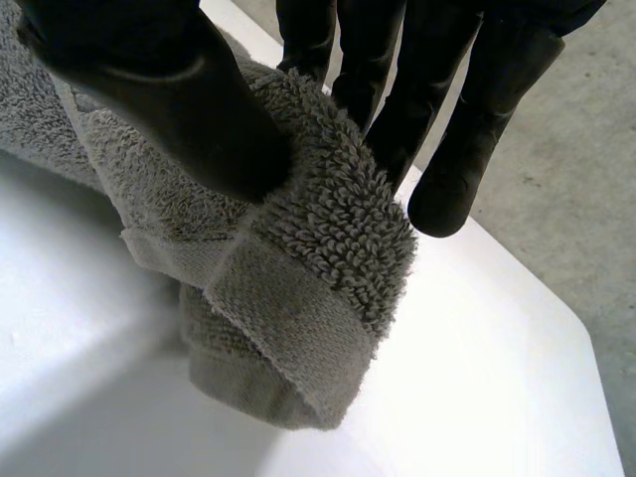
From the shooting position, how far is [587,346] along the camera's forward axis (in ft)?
1.900

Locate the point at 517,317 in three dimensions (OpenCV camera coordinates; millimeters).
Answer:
(258, 105, 495)

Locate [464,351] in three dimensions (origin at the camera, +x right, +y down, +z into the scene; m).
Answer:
(0.143, 0.110, 0.370)

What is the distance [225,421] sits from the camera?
0.203 m

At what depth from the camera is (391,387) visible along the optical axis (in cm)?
28.5

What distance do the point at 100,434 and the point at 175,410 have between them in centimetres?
3.3

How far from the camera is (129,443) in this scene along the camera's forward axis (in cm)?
17.4

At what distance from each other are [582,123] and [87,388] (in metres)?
0.679

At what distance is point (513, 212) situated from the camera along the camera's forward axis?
0.653 meters

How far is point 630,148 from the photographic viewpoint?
0.556 m

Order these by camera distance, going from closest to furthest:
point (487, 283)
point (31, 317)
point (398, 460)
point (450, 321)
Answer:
point (31, 317)
point (398, 460)
point (450, 321)
point (487, 283)

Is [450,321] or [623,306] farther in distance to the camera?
[623,306]

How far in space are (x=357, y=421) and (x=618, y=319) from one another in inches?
23.57

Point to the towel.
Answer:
(318, 247)

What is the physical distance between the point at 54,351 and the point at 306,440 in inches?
5.49

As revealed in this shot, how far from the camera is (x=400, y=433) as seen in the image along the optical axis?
263mm

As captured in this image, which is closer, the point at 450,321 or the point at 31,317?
the point at 31,317

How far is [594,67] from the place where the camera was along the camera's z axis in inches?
21.55
